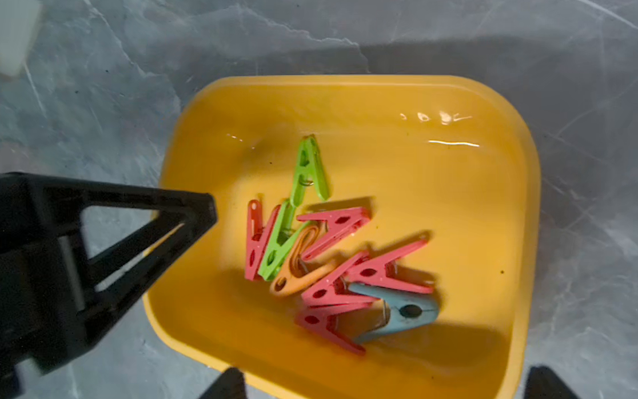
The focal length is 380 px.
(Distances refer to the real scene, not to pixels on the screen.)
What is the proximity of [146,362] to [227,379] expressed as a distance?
11.76 inches

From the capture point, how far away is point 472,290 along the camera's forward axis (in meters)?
0.22

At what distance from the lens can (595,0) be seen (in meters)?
0.20

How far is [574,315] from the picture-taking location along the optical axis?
194mm

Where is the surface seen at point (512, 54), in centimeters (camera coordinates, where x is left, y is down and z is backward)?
(-12.3, -8.6, -22.4)

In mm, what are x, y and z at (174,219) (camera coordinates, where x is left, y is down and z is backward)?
(73, 9, -215)

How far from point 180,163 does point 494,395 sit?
0.22 meters

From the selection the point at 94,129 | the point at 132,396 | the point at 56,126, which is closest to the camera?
the point at 132,396

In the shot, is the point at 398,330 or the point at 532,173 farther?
the point at 398,330

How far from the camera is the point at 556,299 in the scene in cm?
19.9

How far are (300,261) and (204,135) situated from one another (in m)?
0.10

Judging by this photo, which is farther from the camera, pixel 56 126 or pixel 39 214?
pixel 56 126

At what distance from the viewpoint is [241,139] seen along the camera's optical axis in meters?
0.30

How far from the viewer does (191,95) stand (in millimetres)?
379

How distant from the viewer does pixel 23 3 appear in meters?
0.15

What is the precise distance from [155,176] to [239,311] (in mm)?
175

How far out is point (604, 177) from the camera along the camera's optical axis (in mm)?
192

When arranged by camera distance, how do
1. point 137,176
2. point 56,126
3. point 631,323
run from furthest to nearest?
point 56,126 > point 137,176 > point 631,323

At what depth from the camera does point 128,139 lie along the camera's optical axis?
1.383 feet

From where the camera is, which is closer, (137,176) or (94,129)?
(137,176)

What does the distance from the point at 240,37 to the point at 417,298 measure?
0.871 ft

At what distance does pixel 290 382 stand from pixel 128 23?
1.362 ft

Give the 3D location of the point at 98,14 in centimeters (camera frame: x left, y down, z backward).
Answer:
(26.0, -21.0, -48.9)
